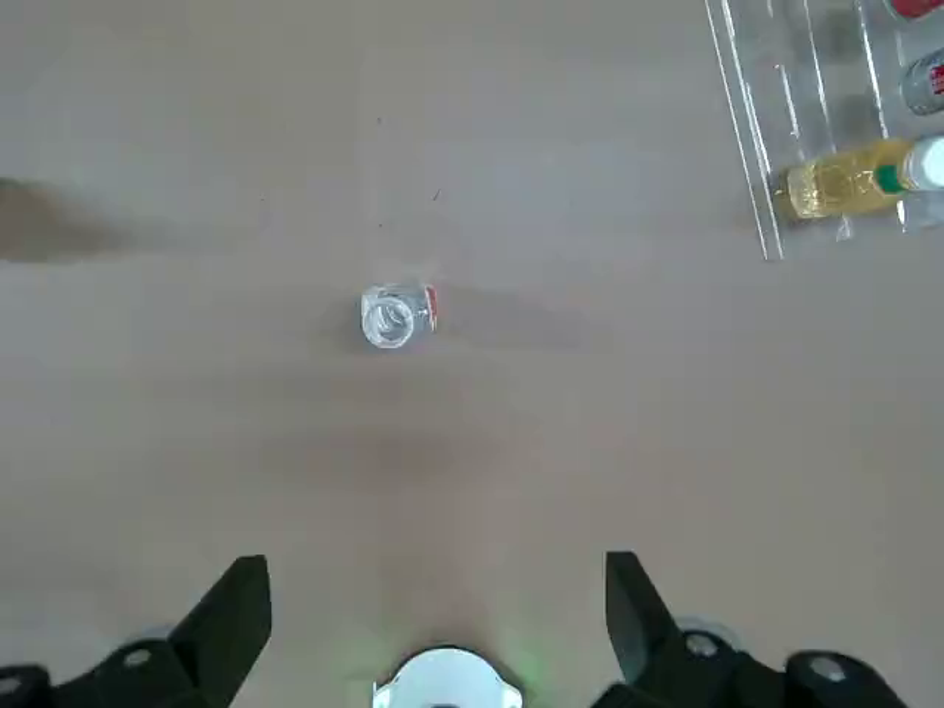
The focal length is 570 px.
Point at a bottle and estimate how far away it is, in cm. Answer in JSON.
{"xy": [863, 180], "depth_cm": 52.2}
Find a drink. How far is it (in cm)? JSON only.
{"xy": [922, 84], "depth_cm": 53.9}
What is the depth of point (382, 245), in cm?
64.0
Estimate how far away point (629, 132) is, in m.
0.62
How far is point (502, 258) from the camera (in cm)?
64.4
